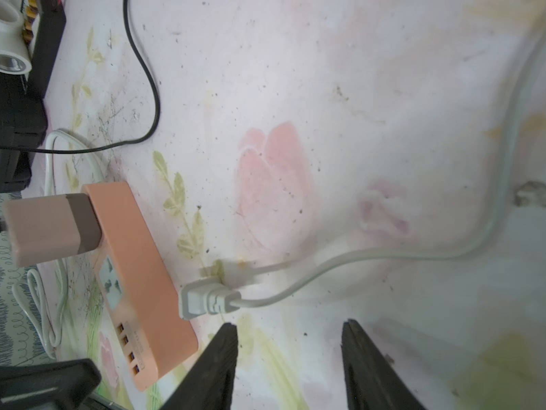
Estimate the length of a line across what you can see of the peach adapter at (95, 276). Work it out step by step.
Real span ≈ 14.8 cm
Edges: (59, 195), (146, 388)
Span in the image = sqrt((146 - 59)^2 + (388 - 195)^2) = 212 px
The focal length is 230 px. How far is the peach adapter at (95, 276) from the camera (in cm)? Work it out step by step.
Depth = focal length * real span / span in the image = 230 * 14.8 / 212 = 16.1 cm
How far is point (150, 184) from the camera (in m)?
0.193
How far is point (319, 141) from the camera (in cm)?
10.6
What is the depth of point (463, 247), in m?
0.080
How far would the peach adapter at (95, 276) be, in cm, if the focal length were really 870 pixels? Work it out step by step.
Depth = focal length * real span / span in the image = 870 * 14.8 / 212 = 60.7 cm
